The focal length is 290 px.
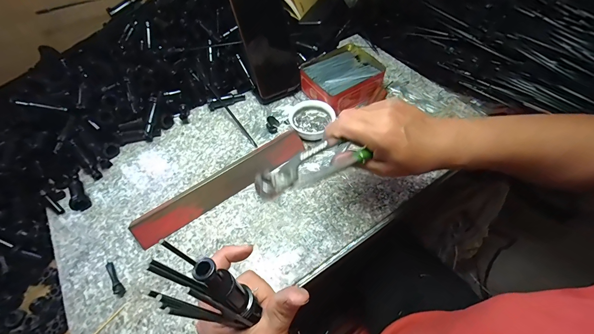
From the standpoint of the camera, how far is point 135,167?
1.479 ft

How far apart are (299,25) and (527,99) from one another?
1.382 feet

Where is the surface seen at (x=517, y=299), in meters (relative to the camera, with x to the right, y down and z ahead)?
(0.189, 0.114, 0.246)

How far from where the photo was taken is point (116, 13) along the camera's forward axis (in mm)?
547

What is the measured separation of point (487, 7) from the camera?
53.4 cm

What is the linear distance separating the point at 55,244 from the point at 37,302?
2.76 inches

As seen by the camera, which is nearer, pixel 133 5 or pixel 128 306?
pixel 128 306

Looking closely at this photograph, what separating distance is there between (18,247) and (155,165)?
194 millimetres

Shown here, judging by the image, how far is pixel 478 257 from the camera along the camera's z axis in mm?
1120

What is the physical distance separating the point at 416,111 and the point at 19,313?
0.525 meters

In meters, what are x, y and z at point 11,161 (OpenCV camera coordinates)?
(-0.401, -0.008, 0.403)

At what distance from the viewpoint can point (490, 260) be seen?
1.119m

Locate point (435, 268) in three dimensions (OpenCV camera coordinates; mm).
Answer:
(244, 179, 507)

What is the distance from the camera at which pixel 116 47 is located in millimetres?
539

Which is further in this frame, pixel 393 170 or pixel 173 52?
pixel 173 52

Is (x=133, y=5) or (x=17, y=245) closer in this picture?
(x=17, y=245)

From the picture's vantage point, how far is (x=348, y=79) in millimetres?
500

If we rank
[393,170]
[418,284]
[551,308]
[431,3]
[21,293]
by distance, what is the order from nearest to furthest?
1. [551,308]
2. [393,170]
3. [21,293]
4. [418,284]
5. [431,3]

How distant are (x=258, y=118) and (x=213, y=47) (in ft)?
0.522

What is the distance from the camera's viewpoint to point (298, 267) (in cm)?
34.9

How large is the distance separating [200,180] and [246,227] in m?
0.110

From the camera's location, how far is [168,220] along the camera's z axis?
0.382 m

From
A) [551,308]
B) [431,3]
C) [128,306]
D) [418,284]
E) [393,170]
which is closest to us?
[551,308]
